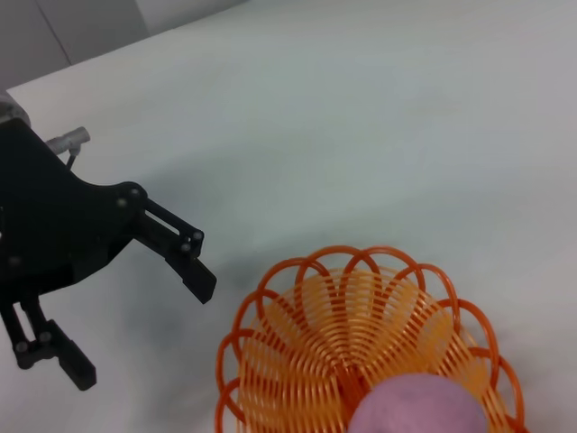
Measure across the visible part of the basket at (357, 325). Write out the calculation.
Actual size ≈ 12.5 cm
Opposite edges: (224, 339), (496, 339)
Size in pixels = 496 − 224 = 272 px
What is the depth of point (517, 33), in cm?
48.1
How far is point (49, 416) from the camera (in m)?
0.31
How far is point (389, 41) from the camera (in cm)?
52.2
